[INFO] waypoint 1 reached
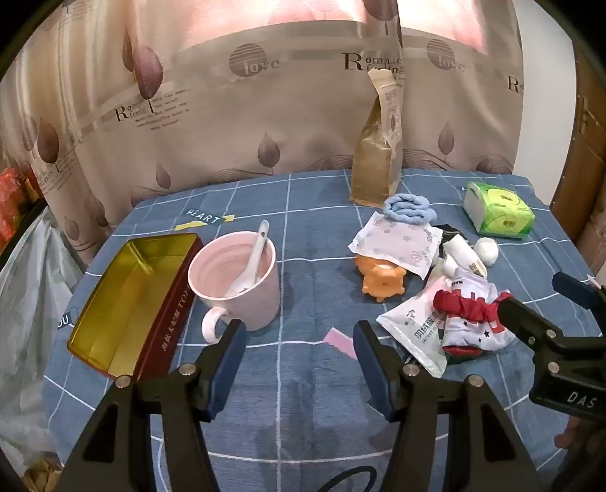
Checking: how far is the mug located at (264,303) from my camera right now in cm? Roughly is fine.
approximately 23 centimetres
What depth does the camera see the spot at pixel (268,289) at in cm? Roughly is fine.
approximately 22 centimetres
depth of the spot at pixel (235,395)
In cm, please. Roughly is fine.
approximately 20 centimetres
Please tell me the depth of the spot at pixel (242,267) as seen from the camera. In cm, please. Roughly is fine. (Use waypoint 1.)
approximately 28 centimetres
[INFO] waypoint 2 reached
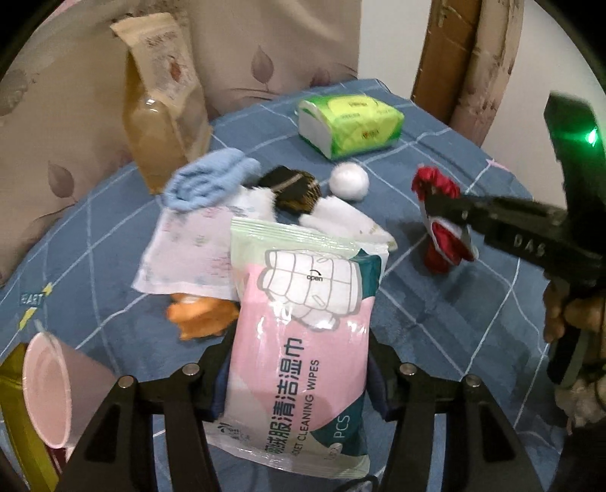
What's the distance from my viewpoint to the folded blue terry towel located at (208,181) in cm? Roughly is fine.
approximately 16 centimetres
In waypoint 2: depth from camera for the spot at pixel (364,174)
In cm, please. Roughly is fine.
approximately 24 centimetres
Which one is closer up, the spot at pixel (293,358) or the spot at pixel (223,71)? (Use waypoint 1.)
the spot at pixel (293,358)
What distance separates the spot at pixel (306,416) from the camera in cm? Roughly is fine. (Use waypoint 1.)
approximately 18 centimetres
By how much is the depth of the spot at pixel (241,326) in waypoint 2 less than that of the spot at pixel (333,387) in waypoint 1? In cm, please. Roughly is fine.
11 centimetres
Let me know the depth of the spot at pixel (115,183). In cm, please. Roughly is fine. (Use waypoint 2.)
approximately 28 centimetres
